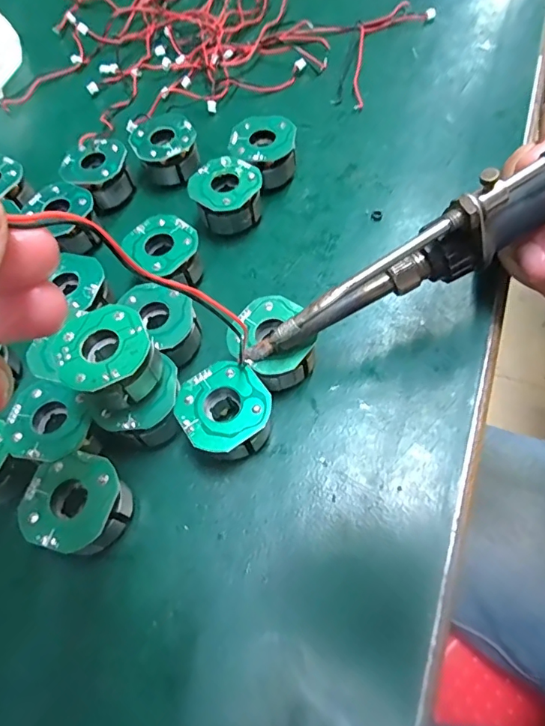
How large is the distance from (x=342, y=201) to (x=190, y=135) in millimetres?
79

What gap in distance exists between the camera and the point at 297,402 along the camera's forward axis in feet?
0.578

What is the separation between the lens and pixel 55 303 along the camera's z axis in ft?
0.299

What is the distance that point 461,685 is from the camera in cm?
36.9

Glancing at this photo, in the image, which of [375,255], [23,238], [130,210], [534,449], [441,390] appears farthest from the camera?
[534,449]

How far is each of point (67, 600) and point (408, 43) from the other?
326 mm

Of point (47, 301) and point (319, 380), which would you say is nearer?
point (47, 301)

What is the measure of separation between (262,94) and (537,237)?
182mm

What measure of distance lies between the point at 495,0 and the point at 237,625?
14.44 inches

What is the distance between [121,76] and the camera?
0.287 m

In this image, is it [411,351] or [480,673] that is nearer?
[411,351]

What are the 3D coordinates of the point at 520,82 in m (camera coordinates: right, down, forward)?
(0.127, -0.144, 0.244)

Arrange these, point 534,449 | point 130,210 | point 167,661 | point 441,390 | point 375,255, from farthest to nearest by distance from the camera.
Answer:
point 534,449, point 130,210, point 375,255, point 441,390, point 167,661

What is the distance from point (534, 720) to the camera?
355 millimetres

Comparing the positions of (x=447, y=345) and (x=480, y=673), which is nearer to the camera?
(x=447, y=345)

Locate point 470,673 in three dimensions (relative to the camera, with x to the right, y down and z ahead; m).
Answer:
(0.157, 0.247, 0.371)

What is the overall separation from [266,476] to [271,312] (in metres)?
0.059

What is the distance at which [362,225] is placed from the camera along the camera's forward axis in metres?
0.215

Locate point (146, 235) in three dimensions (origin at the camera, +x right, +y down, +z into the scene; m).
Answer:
(-0.053, -0.054, 0.198)

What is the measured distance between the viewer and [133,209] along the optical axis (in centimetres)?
23.7

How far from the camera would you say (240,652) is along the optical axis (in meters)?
0.142

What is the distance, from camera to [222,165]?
212mm

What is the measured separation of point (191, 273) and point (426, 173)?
0.122 m
